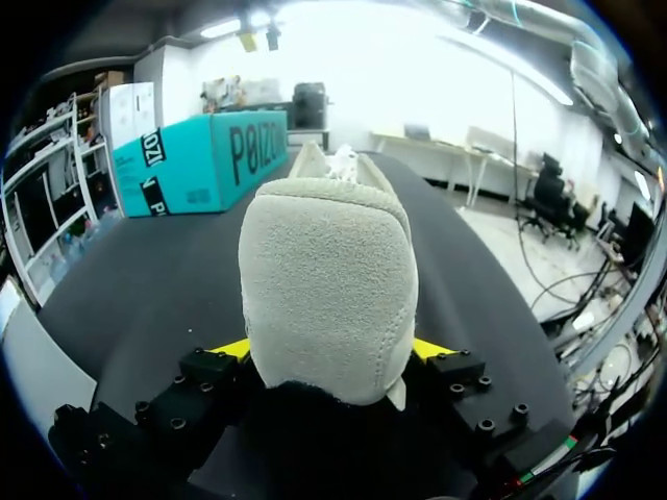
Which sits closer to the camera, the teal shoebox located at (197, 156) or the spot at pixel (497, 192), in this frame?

teal shoebox located at (197, 156)

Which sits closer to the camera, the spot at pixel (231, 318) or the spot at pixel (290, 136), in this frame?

spot at pixel (231, 318)

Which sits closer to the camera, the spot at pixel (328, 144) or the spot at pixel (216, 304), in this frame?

spot at pixel (216, 304)

